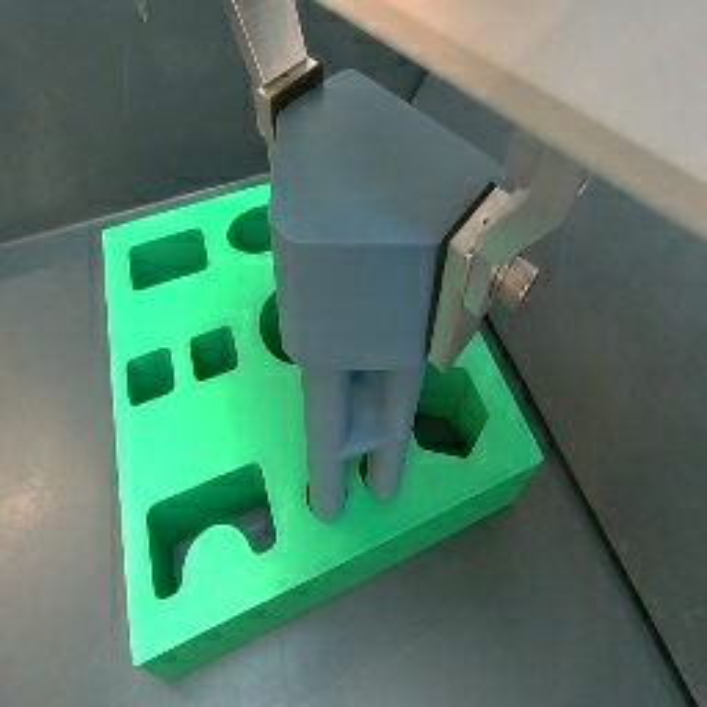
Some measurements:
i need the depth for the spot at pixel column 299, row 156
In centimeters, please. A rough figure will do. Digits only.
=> 12
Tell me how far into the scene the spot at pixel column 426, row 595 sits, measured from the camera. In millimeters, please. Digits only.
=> 264
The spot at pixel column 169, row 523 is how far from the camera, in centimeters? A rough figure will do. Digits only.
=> 25
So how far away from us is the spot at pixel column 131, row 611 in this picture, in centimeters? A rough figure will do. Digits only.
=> 21
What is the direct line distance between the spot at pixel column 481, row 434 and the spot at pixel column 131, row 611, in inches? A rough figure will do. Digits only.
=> 8
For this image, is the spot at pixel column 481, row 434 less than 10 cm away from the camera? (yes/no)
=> No
